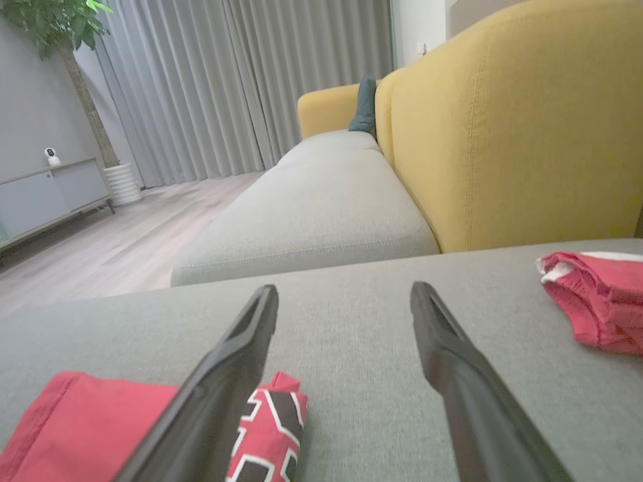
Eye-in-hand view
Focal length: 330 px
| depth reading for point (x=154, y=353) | 33.4 cm |
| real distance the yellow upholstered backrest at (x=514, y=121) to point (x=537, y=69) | 7.0 cm |
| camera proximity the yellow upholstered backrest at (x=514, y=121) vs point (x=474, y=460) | point (x=474, y=460) |
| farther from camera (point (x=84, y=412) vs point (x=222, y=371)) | point (x=84, y=412) |
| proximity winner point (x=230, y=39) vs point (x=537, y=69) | point (x=537, y=69) |
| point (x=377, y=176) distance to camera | 101.1 cm |
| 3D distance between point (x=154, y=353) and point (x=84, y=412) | 12.1 cm |
